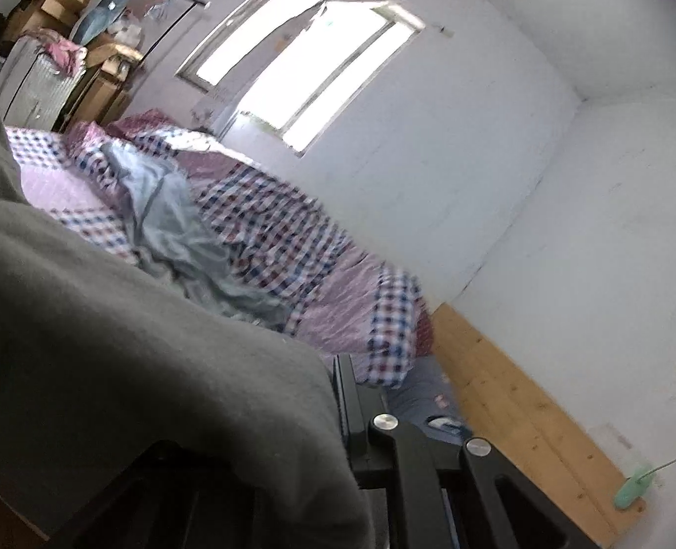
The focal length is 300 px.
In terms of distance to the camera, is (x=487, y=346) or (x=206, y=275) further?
(x=487, y=346)

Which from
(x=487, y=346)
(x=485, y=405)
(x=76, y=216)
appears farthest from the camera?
(x=487, y=346)

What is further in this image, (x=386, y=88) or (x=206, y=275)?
(x=386, y=88)

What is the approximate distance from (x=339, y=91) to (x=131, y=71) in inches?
48.45

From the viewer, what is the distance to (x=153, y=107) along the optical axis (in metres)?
1.305

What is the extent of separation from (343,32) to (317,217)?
3.948ft

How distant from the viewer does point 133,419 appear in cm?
5.3

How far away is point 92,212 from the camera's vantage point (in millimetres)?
591

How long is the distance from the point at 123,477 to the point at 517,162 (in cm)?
201.7

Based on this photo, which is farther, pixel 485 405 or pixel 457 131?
pixel 457 131

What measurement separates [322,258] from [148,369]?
3.648 feet

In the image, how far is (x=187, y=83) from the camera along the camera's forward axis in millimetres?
1301

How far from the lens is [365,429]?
0.235 feet

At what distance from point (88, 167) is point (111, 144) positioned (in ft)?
0.438

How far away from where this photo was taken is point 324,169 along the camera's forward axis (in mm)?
1487

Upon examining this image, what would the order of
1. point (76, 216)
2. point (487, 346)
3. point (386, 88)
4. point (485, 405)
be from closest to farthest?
point (76, 216) → point (485, 405) → point (487, 346) → point (386, 88)

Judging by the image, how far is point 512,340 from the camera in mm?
1105

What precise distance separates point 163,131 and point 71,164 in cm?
43.9

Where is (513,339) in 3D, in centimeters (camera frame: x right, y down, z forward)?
(74.3, 26.5, 110.5)

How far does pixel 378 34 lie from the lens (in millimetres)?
1392

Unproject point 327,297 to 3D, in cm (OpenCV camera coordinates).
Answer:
(-3.5, 8.0, 105.0)

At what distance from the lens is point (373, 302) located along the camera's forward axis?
1022 millimetres

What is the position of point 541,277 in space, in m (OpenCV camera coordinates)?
(0.931, 0.005, 1.163)
